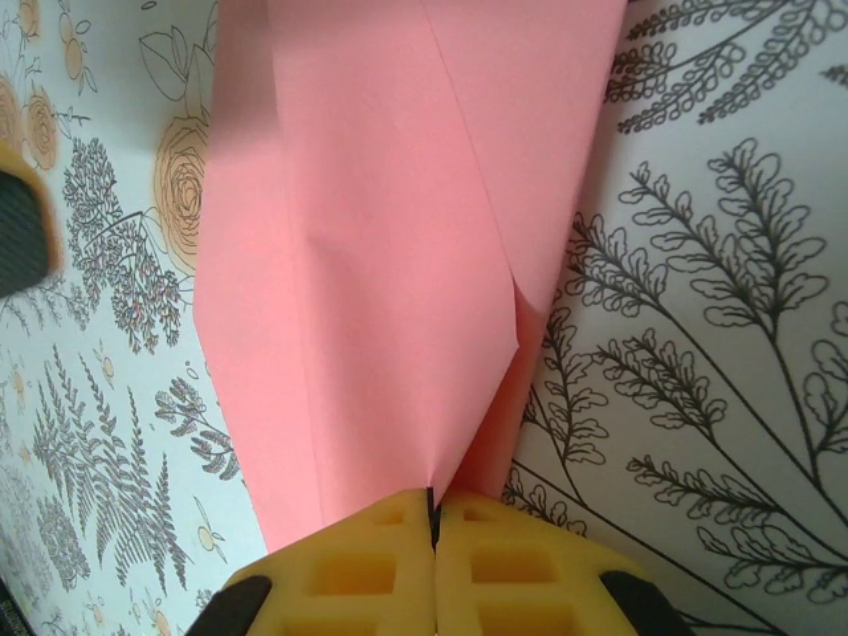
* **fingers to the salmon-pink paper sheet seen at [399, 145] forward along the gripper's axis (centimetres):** 1.8
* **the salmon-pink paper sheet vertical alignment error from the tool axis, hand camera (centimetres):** up by 6.2
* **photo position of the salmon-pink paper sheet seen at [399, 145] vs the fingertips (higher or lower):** higher
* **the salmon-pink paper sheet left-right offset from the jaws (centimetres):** left by 0.6
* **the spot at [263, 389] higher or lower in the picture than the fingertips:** higher
